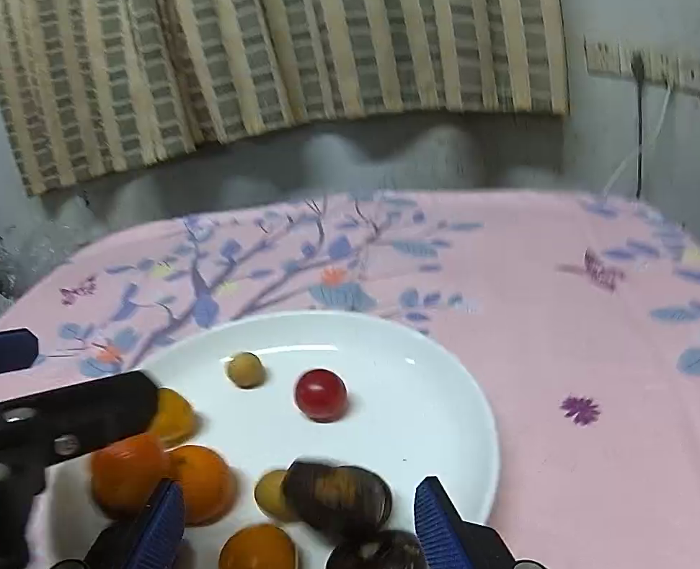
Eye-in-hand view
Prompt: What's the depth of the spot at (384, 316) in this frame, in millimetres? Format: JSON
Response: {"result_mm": 366}

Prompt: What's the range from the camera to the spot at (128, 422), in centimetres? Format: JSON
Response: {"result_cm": 10.6}

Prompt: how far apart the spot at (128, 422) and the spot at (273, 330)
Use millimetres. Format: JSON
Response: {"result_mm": 221}

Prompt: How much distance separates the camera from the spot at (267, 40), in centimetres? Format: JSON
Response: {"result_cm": 81.0}

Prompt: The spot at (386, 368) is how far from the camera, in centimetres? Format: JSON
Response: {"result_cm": 28.8}

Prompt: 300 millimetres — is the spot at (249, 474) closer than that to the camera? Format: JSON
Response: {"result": true}

